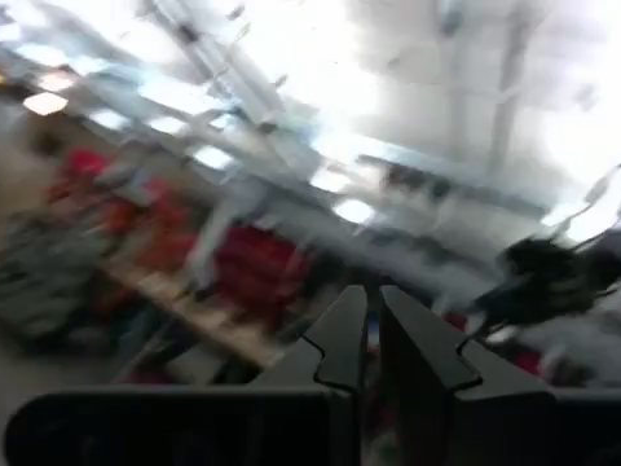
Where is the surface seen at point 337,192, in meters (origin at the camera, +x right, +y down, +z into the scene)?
(0.277, -0.414, 4.270)

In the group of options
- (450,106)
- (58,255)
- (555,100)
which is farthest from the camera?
(58,255)

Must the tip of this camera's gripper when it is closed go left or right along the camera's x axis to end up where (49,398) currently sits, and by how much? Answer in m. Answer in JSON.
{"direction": "left", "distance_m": 0.040}

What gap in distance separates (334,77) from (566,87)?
1.653 metres

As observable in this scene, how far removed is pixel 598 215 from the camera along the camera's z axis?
2.985m

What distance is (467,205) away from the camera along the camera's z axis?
373.6 cm

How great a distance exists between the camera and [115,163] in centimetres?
430.0

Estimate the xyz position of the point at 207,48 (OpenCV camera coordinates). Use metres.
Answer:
(-0.853, -1.542, 3.570)

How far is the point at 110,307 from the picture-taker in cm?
376.3

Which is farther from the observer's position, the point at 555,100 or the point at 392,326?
the point at 555,100

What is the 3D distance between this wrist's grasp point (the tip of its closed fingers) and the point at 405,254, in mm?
4370

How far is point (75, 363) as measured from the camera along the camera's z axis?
359.9 centimetres

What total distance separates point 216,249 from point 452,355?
428.8cm

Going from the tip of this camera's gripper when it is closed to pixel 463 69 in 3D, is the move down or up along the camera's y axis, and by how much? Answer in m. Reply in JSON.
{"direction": "up", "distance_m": 1.036}

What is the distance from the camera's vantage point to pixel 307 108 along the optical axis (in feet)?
12.777

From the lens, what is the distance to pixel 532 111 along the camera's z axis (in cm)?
253.6

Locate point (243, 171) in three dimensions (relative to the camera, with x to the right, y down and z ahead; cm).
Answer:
(-69.3, -64.8, 448.8)

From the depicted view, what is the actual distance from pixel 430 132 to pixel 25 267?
12.109ft

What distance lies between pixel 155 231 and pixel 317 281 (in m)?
1.637

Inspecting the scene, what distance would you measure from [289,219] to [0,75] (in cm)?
317.0

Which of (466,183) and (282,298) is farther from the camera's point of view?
(282,298)

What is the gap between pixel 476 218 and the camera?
3816 mm

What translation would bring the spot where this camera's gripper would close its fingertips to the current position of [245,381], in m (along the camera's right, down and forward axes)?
(-0.397, 0.850, 2.374)

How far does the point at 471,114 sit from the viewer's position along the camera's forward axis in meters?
2.851

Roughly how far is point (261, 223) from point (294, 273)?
63.5cm

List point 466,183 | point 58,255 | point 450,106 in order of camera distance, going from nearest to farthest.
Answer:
point 450,106
point 466,183
point 58,255

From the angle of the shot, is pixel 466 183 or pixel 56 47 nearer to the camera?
pixel 466 183
